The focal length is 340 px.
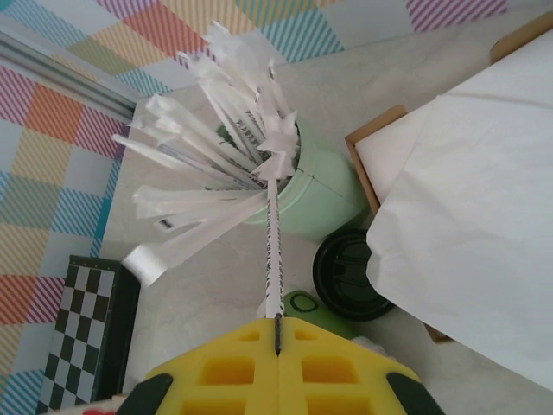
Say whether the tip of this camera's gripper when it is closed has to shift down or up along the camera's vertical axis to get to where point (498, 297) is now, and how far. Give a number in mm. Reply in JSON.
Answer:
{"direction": "down", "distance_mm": 30}

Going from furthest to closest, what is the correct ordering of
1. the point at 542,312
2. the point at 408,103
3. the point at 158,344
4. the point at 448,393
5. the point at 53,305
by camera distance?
the point at 53,305, the point at 158,344, the point at 408,103, the point at 448,393, the point at 542,312

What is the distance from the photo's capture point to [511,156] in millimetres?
275

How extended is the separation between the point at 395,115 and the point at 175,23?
31.7 cm

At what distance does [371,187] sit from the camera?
34.1 cm

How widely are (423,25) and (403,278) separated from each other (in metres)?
0.287

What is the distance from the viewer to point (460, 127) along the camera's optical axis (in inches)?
11.98

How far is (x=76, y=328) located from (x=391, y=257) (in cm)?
55.1

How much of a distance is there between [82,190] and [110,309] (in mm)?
286

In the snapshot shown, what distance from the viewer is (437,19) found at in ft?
1.192

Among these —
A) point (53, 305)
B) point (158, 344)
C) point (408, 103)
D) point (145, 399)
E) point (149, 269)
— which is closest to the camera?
point (145, 399)

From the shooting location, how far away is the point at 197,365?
66 millimetres

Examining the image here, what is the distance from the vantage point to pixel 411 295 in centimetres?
27.1

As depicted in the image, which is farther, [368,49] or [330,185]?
[368,49]

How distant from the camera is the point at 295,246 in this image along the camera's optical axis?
0.418 metres

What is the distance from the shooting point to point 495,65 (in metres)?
0.299

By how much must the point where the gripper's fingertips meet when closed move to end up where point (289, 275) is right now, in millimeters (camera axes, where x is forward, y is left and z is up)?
(322, -19, -46)

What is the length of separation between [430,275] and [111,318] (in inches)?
18.70

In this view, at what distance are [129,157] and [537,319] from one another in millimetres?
678

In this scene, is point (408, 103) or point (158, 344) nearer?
point (408, 103)

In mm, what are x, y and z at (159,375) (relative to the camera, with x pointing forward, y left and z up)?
(62, 21, -31)

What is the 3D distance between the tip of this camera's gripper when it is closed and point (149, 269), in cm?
6.0

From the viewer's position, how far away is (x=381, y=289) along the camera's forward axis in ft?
0.920

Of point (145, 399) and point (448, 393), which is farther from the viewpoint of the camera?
point (448, 393)

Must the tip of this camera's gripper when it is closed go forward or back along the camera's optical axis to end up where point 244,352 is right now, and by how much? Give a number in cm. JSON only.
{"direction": "back", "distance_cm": 2.2}

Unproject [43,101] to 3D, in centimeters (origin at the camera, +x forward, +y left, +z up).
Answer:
(63.0, 42.9, 20.1)

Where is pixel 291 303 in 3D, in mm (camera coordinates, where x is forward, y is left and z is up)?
(337, -19, -94)
